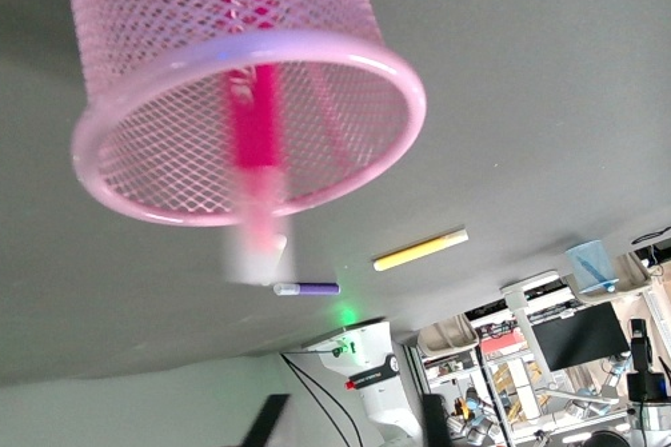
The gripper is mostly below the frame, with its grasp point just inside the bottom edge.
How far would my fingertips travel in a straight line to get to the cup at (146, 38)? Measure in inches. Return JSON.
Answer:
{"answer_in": 5.0}
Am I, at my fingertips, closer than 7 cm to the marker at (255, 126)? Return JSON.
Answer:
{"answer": false}
